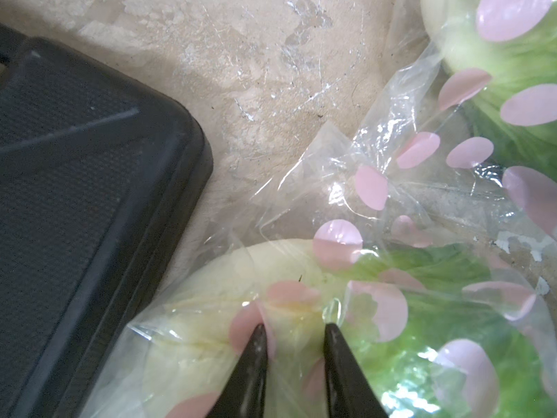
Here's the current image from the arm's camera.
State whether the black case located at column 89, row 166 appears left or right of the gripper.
Left, as far as I can tell.
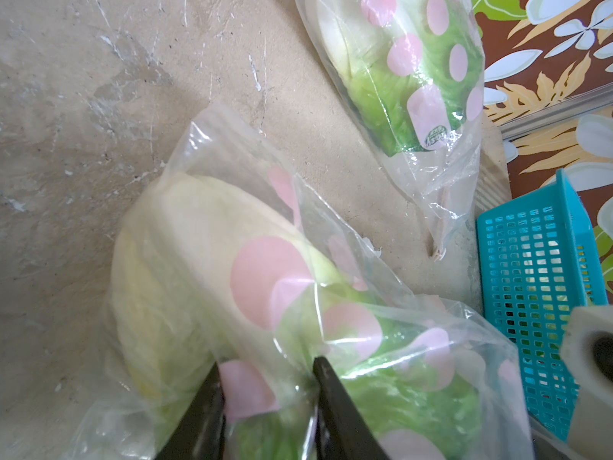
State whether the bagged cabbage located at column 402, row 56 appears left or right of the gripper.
Right, as far as I can tell.
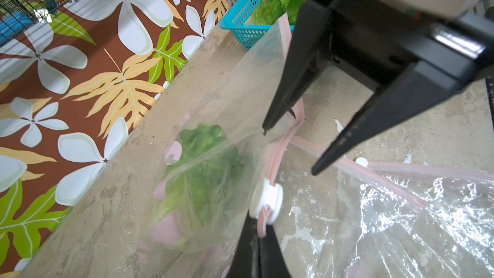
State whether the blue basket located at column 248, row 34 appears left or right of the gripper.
Left, as far as I can tell.
